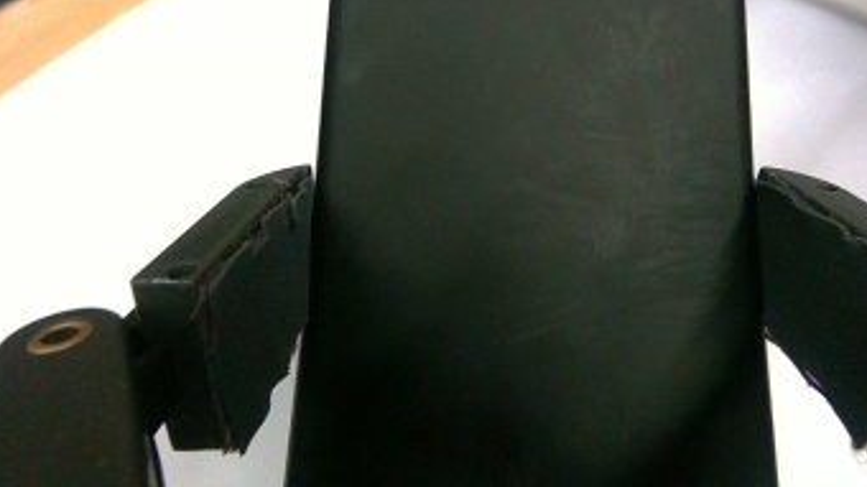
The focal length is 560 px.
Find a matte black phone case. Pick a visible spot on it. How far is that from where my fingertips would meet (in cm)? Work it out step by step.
Where the fingertips would meet: at (526, 218), depth ≈ 11.4 cm
Matte black phone case: at (534, 348), depth ≈ 8.2 cm
Ahead = object depth − fingertip depth = 8.2 − 11.4 = -3.2 cm
Right of the fingertips ≈ -0.1 cm
Down from the fingertips ≈ 1.7 cm
Total distance = √(ahead² + right² + down²) = √((-3.2)² + (-0.1)² + 1.7²) = 3.6 cm
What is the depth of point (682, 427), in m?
0.08
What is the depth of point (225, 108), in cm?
25.7
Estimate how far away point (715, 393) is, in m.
0.08
